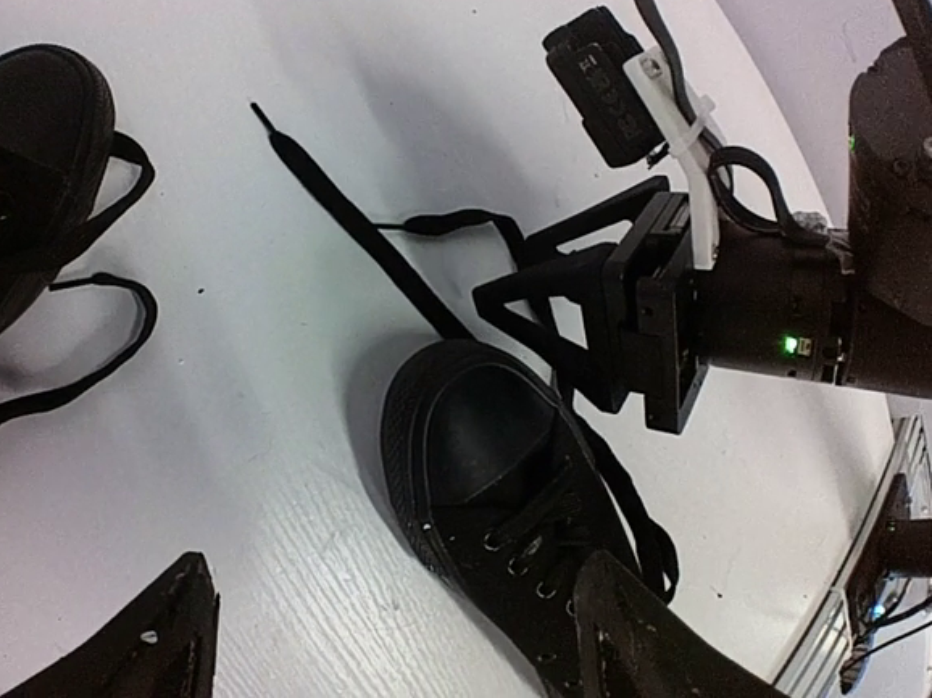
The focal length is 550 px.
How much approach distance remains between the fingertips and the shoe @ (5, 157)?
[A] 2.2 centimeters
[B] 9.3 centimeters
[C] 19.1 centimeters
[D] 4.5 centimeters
B
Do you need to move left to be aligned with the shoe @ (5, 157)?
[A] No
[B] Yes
B
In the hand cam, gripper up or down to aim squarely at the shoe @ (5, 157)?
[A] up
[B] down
A
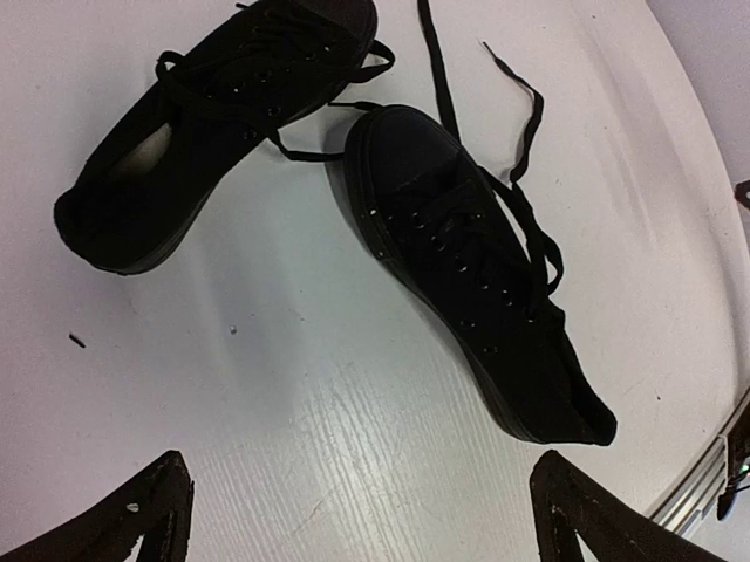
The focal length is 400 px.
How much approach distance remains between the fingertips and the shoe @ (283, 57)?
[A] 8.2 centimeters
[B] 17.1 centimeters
B
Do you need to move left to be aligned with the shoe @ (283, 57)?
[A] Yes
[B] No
A
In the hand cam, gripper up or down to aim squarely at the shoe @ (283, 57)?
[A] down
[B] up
B
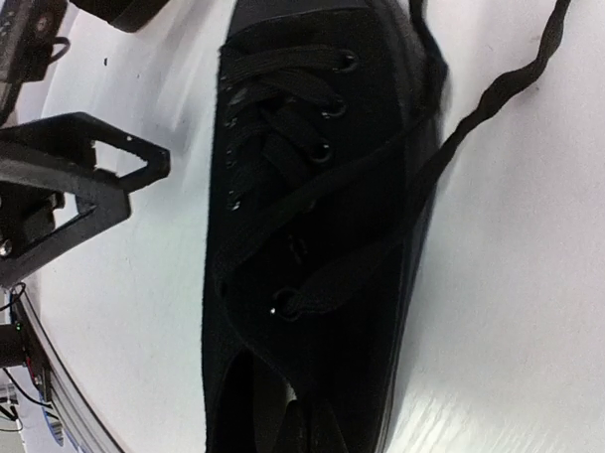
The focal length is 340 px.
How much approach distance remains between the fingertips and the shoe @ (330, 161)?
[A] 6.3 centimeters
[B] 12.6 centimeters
A
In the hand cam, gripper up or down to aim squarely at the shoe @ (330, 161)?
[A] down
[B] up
B
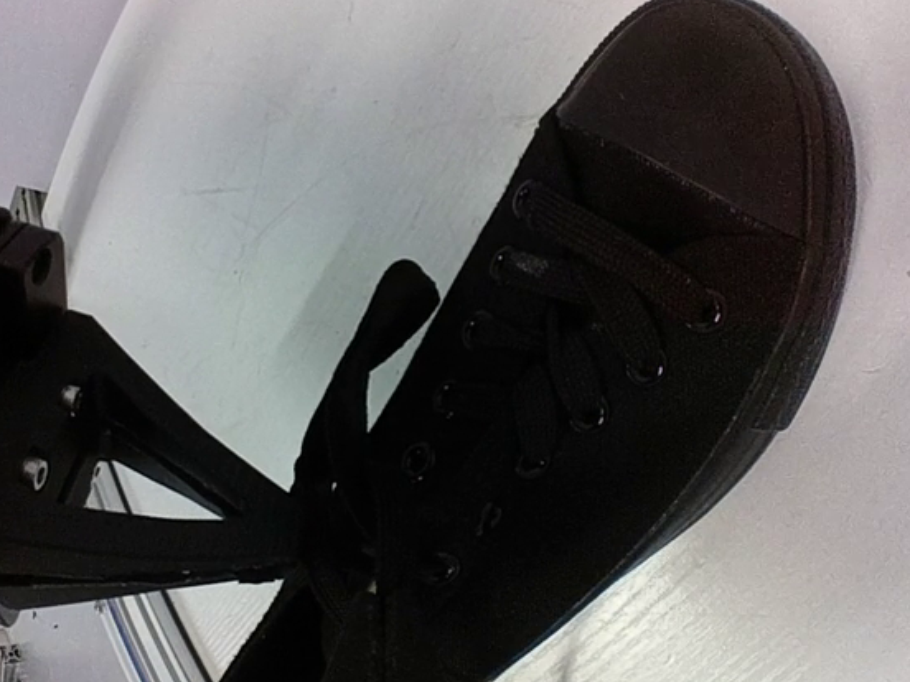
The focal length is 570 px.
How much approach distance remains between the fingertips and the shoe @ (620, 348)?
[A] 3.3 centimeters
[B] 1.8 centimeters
A
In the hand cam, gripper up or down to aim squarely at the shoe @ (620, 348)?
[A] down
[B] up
B
